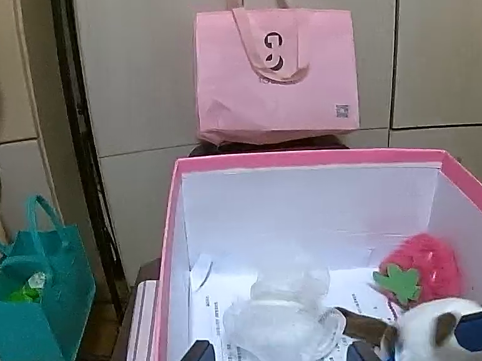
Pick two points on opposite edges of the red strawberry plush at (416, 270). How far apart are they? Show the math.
Real size ≈ 6.7 cm
Endpoints: (373, 282), (457, 259)
Apparent size = √((457 - 373)² + (282 - 259)²) = 87 px
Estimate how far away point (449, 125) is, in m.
1.128
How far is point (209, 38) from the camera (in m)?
0.834
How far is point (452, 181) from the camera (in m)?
0.326
